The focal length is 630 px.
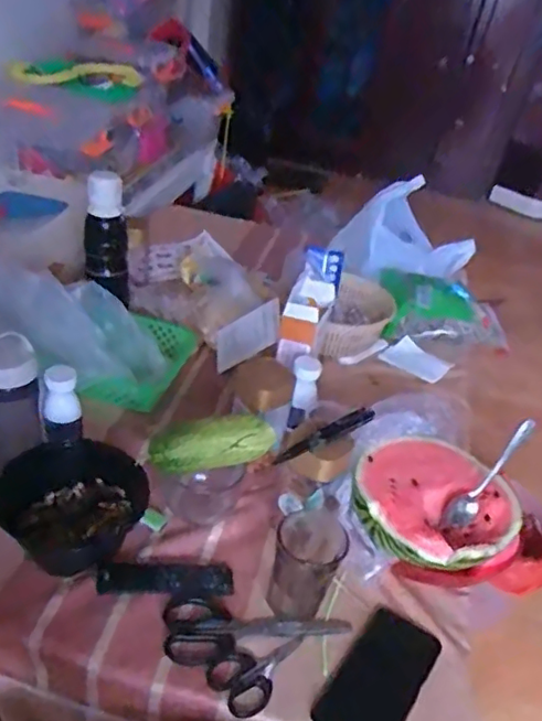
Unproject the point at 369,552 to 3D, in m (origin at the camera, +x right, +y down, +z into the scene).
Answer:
(0.111, 0.220, 0.707)

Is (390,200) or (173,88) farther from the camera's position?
(173,88)

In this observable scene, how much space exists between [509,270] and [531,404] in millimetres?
1137

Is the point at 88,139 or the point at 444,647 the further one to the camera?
the point at 88,139

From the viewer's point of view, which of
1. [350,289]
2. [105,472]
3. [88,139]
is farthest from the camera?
[88,139]

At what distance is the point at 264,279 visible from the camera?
3.964 feet

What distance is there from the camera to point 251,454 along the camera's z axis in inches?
28.13

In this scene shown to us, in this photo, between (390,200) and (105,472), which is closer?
(105,472)

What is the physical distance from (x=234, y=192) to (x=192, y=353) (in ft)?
4.138

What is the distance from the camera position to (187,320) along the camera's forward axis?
3.479 feet

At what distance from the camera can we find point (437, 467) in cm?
75.0

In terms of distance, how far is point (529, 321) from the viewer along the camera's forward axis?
236.4cm

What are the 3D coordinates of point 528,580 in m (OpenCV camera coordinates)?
(0.451, 0.389, 1.110)

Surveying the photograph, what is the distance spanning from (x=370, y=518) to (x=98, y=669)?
32.5cm

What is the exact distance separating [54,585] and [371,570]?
0.354 metres

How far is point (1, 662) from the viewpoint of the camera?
0.624 m

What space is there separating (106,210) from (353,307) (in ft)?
1.607

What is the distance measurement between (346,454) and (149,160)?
1455mm

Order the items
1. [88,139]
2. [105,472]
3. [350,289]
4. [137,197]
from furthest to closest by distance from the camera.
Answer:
[137,197] → [88,139] → [350,289] → [105,472]

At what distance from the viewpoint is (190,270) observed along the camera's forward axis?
3.911ft

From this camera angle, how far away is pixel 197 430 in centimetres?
68.1

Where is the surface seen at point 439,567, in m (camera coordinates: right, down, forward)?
(0.177, 0.219, 0.658)

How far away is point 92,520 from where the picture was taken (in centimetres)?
68.0
